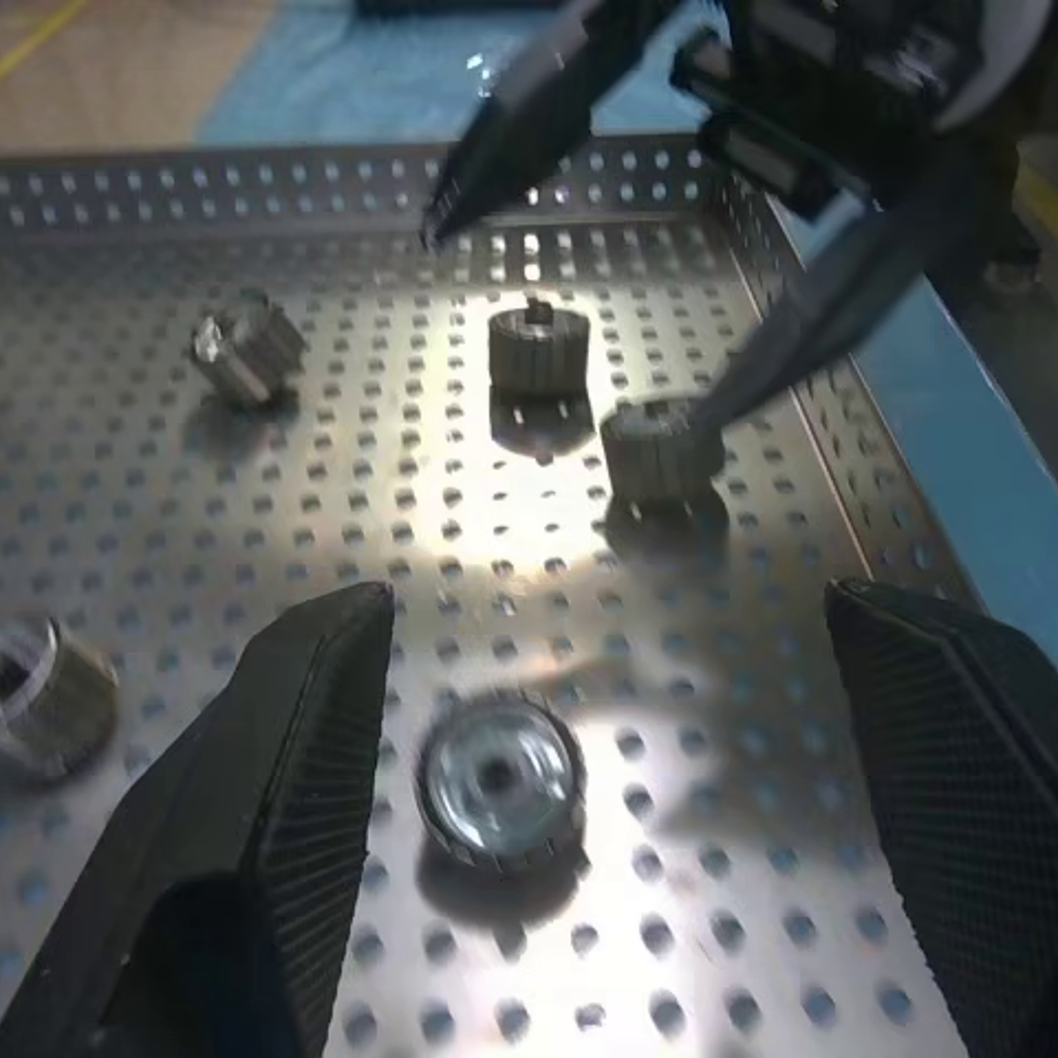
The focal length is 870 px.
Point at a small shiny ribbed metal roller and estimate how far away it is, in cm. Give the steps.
Position in the image: (541, 340)
Edges: (490, 347), (587, 347)
Span in pixels = 587 − 490 = 97 px
True span ≈ 3.3 cm
Distance = focal length × true span ÷ span in pixels = 870 × 3.3 ÷ 97 = 29.6 cm
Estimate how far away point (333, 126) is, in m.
0.484
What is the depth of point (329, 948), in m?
0.075
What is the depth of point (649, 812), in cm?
19.0
